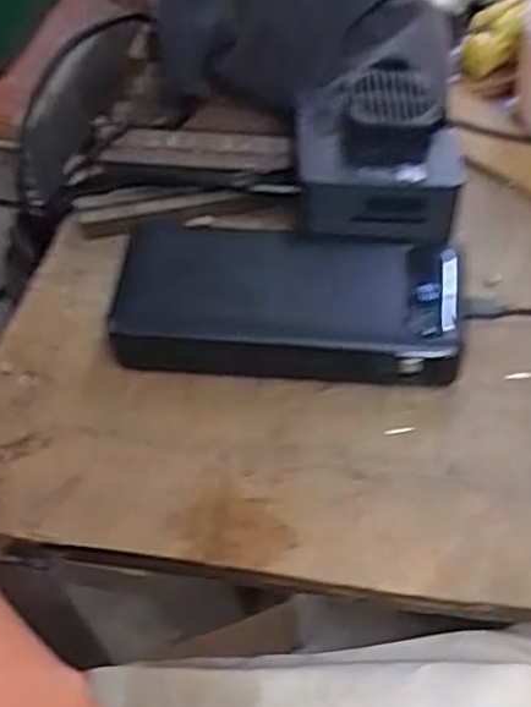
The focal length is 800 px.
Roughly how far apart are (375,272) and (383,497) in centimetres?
10.8

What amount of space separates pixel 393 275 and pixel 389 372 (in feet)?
0.15

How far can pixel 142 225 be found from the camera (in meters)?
0.42

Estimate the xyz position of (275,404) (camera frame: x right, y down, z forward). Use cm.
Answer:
(0.5, 2.3, 35.1)

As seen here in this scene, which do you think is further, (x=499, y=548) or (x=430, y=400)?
(x=430, y=400)

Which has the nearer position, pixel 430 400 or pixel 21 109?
pixel 430 400

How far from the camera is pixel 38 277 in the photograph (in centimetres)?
42.0

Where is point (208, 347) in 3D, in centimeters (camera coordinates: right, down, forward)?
(-2.3, 0.0, 35.5)

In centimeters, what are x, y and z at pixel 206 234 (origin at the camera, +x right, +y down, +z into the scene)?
(-2.5, -5.3, 40.1)

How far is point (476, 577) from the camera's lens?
0.29 m

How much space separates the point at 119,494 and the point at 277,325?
0.10 m

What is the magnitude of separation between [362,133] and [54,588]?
0.797ft

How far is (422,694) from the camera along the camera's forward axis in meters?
0.29

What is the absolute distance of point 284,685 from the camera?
0.994ft

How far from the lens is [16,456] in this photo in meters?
0.35

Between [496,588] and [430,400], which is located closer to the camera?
[496,588]

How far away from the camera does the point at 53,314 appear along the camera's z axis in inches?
15.55

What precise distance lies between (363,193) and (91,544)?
0.651 ft

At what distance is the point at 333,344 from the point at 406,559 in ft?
0.32

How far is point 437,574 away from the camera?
0.968ft

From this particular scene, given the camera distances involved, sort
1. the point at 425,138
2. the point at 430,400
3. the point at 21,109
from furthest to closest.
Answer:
the point at 21,109, the point at 425,138, the point at 430,400

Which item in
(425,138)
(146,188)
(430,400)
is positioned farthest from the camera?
(146,188)

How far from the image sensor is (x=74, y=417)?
14.02 inches
